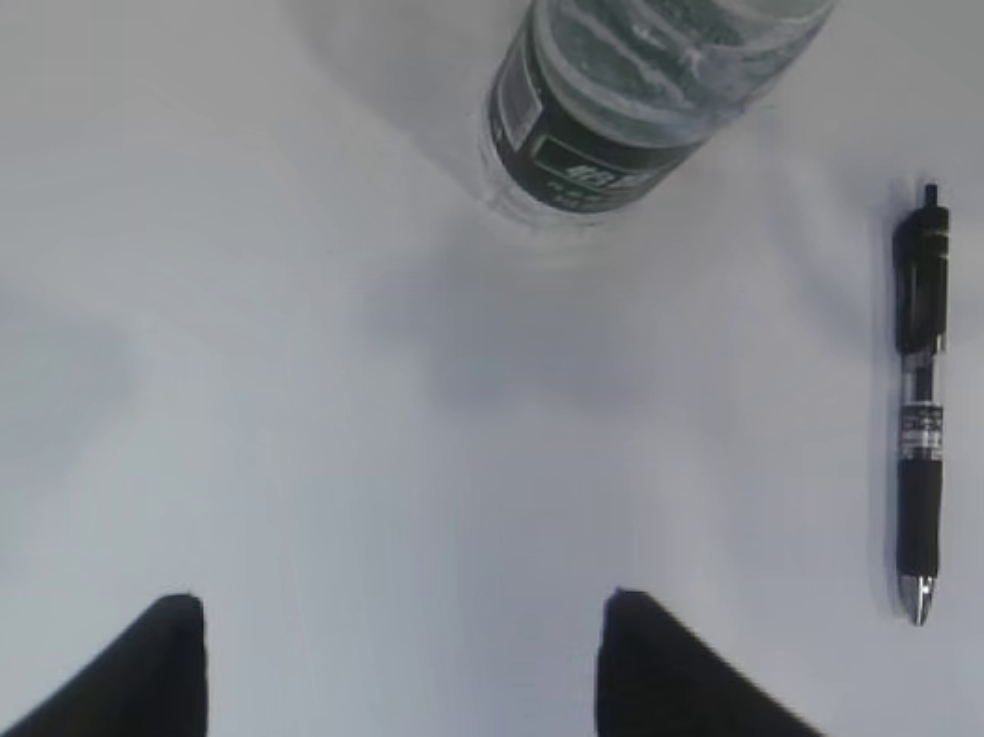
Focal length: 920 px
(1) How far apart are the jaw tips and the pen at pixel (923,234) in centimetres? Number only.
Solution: 25.9
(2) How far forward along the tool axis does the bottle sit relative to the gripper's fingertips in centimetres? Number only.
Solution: 11.0
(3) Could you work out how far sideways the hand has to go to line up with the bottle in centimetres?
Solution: right 4.6
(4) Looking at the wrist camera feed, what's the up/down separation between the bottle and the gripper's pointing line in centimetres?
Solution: up 6.8
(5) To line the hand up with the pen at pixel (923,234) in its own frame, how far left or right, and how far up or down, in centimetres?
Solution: right 16.8, up 2.1
